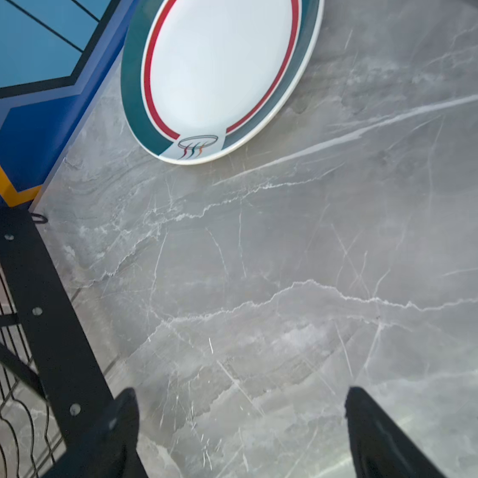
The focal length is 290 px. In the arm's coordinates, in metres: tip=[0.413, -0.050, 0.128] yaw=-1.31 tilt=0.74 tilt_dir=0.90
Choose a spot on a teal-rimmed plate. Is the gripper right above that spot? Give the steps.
Teal-rimmed plate: pixel (218, 67)
Going straight down, the gripper lands at: (327, 337)
Error right in the picture ≈ -0.090 m
Error up in the picture ≈ 0.214 m
Picture right, in the arm's axes = (cos(yaw), sin(yaw)) = (cos(-1.31), sin(-1.31)) = (0.258, -0.966)
Picture up, in the arm's axes = (-sin(yaw), cos(yaw)) = (0.966, 0.258)
Move = error right · picture right + error up · picture up = -0.090 · (0.258, -0.966) + 0.214 · (0.966, 0.258) = (0.184, 0.142) m
Target = tip + move = (0.413, -0.050) + (0.184, 0.142) = (0.597, 0.092) m
Distance to move = √(0.184² + 0.142²) = 0.232 m
Lined up (within 0.02 m)? 0.232 ≥ 0.02, so no
